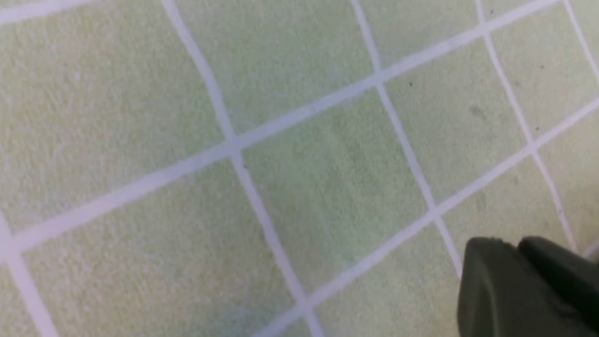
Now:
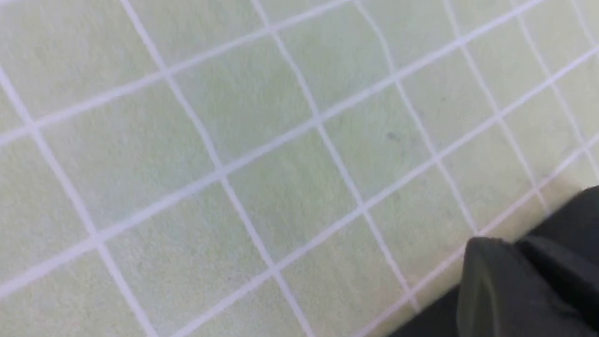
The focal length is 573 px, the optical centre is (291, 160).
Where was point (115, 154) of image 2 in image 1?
[57, 100]
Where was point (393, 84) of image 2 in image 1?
[481, 38]
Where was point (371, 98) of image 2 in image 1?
[453, 54]
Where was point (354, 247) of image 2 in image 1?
[422, 273]
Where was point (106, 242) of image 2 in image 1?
[25, 253]
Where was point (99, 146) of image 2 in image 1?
[29, 83]
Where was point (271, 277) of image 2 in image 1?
[300, 319]
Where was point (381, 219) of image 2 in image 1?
[459, 232]
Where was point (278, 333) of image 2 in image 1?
out of view
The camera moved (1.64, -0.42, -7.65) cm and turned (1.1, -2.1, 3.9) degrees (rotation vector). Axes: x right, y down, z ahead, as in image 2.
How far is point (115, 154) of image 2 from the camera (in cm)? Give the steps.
In image 1: (57, 100)
Lens distortion: small
Corrected for the turn = (57, 100) rotated by (-1.1, 2.1, -3.9) degrees = (78, 127)
Parallax in x = 78 − 115 = -37 px
Pixels from centre = 78 − 291 = -213 px
Depth = (focal length × move right − pixels from centre × move ahead) ÷ parallax = (573 × 1.64 − (-213) × (-7.65)) ÷ (-37) = (939.72 − 1629.45) ÷ (-37) = -689.73 ÷ (-37) = 18.6 cm
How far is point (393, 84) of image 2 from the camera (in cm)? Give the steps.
In image 1: (481, 38)
Lens distortion: small
Corrected for the turn = (481, 38) rotated by (-1.1, 2.1, -3.9) degrees = (495, 35)
Parallax in x = 495 − 393 = 102 px
Pixels from centre = 495 − 291 = 204 px
Depth = (focal length × move right − pixels from centre × move ahead) ÷ parallax = (573 × 1.64 − 204 × (-7.65)) ÷ 102 = (939.72 − (-1560.6)) ÷ 102 = 2500.32 ÷ 102 = 24.5 cm
